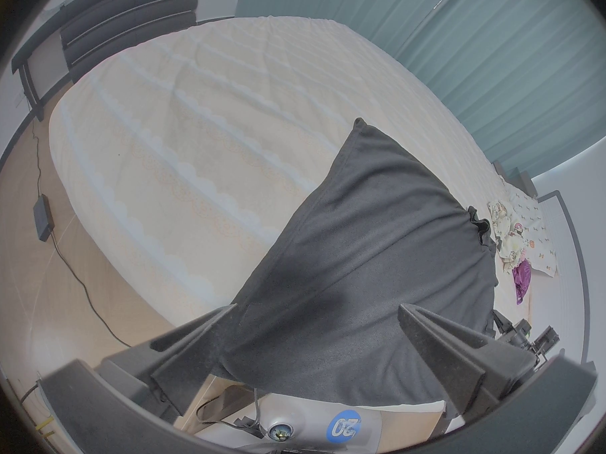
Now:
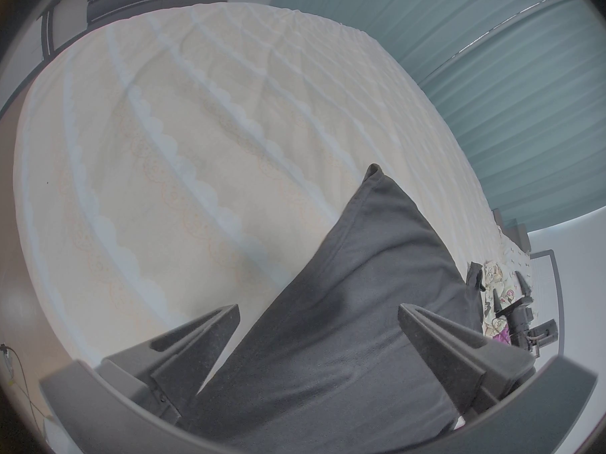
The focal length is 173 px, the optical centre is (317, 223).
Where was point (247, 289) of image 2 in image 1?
[290, 192]
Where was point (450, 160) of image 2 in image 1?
[433, 115]
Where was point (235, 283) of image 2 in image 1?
[281, 189]
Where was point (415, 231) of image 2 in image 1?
[403, 162]
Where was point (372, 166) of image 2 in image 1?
[357, 119]
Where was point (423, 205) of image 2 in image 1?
[408, 146]
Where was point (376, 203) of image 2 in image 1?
[364, 142]
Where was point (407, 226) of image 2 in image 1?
[395, 158]
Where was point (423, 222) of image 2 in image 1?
[408, 156]
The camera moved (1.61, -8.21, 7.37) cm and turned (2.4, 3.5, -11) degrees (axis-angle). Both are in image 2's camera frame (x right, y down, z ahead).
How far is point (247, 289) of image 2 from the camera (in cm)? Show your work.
In image 1: (290, 192)
Lens distortion: small
With the camera's turn undone = (290, 192) rotated by (-2.4, -3.5, 11) degrees = (285, 194)
Parallax in y = 194 − 289 = -95 px
Pixels from centre = 194 − 223 = -29 px
Depth = (focal length × move down − pixels from centre × move ahead) ÷ parallax = (173 × (-8.21) − (-29) × 7.37) ÷ (-95) = (-1420.33 − (-213.73)) ÷ (-95) = -1206.6 ÷ (-95) = 12.7 cm
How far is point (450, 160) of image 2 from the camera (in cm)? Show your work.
In image 1: (433, 115)
Lens distortion: too large to triangulate
Depth ≈ 52.8 cm
